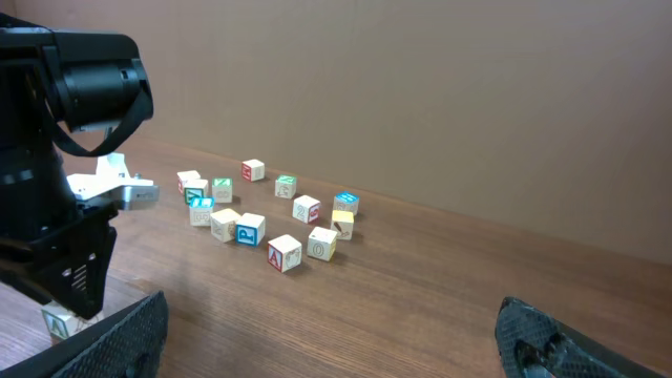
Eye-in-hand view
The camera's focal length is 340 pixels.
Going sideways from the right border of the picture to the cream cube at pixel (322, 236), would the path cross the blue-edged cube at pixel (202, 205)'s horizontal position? No
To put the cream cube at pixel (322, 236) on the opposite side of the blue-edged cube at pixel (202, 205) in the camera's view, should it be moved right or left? Left
